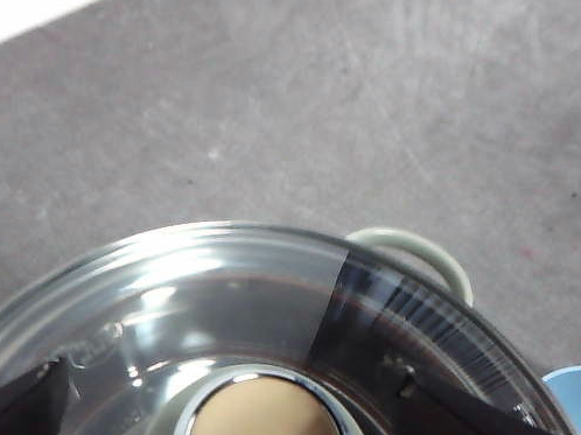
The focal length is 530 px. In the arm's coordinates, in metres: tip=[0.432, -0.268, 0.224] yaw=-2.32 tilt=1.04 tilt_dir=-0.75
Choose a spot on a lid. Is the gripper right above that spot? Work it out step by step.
Lid: pixel (167, 307)
Going straight down, the gripper lands at: (225, 396)
Error right in the picture ≈ -0.027 m
Error up in the picture ≈ 0.076 m
Picture right, in the arm's axes = (cos(yaw), sin(yaw)) = (cos(-2.32), sin(-2.32)) = (-0.681, -0.732)
Picture up, in the arm's axes = (-sin(yaw), cos(yaw)) = (0.732, -0.681)
Move = error right * picture right + error up * picture up = -0.027 * (-0.681, -0.732) + 0.076 * (0.732, -0.681) = (0.074, -0.032) m
Goal = tip + move = (0.432, -0.268) + (0.074, -0.032) = (0.506, -0.300) m
Length of the move = sqrt(0.074^2 + (-0.032)^2) = 0.081 m
Lined up (within 0.02 m)? 0.081 >= 0.02, so no
